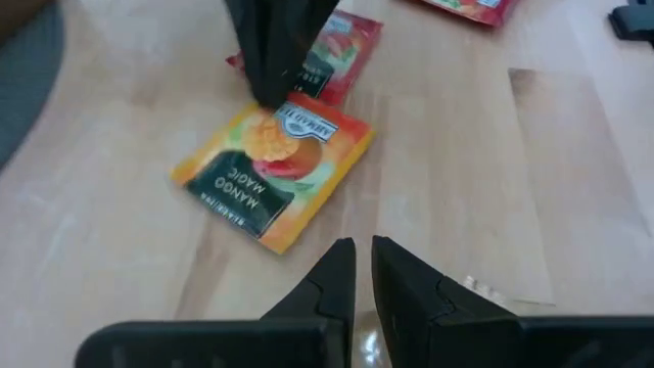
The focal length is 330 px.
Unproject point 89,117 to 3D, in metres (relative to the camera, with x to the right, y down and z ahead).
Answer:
(-0.122, -0.036, 0.166)

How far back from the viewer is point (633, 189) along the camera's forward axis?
14.9 cm

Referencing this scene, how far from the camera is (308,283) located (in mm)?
72

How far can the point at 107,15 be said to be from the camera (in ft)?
0.68

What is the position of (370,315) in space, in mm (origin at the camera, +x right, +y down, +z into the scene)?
(15, 47, 121)

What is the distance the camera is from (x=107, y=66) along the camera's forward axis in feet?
0.60

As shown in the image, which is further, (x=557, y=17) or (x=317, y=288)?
(x=557, y=17)

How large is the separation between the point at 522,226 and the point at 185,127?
0.16 metres

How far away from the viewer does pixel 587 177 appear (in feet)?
0.50

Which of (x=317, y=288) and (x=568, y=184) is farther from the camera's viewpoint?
(x=568, y=184)

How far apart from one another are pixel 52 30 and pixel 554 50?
0.989 feet

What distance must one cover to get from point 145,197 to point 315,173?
0.07 m

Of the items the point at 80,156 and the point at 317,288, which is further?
the point at 80,156

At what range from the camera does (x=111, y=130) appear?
0.16 m

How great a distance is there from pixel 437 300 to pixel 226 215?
0.10m

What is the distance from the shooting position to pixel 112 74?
181 mm

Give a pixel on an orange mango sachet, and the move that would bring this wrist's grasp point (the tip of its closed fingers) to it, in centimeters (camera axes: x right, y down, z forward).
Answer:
(276, 174), offset (-3.4, -2.5, 3.6)

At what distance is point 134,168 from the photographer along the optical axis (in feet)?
0.49
